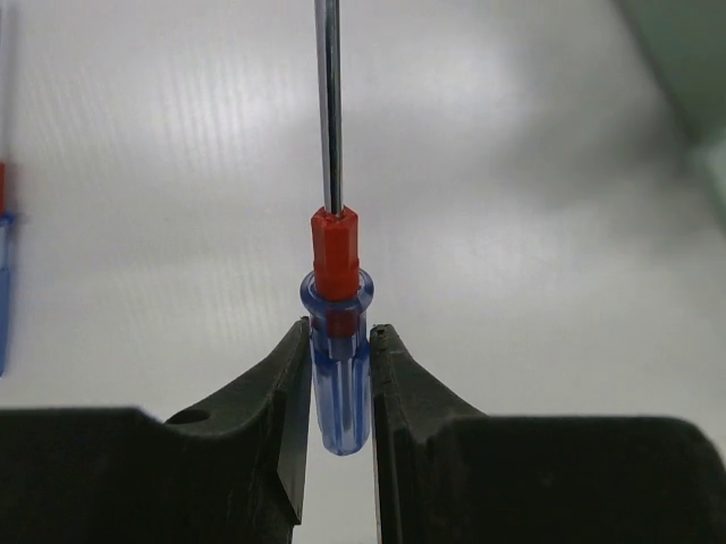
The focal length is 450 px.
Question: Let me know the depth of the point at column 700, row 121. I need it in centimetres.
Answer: Roughly 23.0 centimetres.

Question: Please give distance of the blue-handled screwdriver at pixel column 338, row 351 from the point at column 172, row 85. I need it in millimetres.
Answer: Roughly 164 millimetres.

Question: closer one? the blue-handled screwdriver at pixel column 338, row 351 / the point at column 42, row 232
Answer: The blue-handled screwdriver at pixel column 338, row 351.

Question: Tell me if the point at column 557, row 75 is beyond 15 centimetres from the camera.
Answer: Yes.

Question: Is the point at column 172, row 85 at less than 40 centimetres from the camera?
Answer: Yes.

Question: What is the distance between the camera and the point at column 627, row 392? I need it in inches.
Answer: Roughly 11.8 inches.

